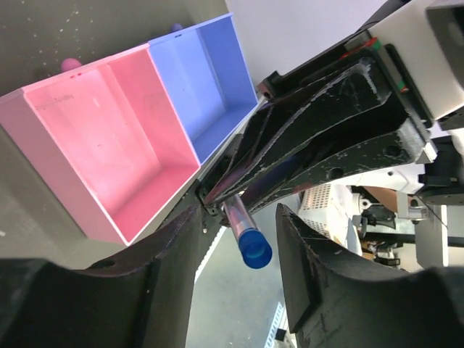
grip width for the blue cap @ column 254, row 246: 1.2 cm
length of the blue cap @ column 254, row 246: 1.7 cm
